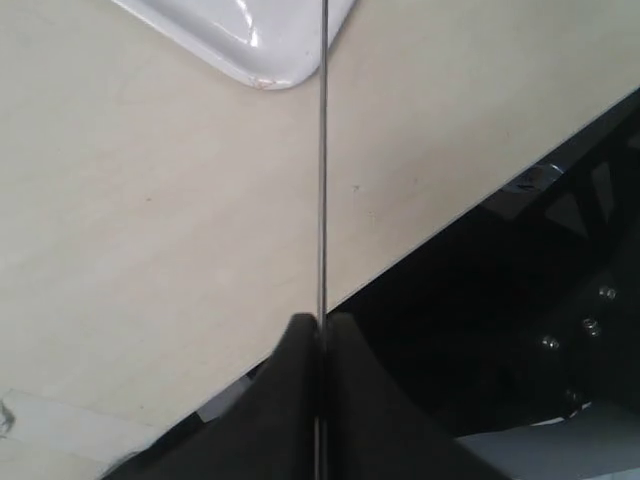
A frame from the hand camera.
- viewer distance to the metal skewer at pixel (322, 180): 249 mm
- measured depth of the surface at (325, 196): 250 mm
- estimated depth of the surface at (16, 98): 199 mm
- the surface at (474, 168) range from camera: 281 mm
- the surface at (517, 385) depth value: 303 mm
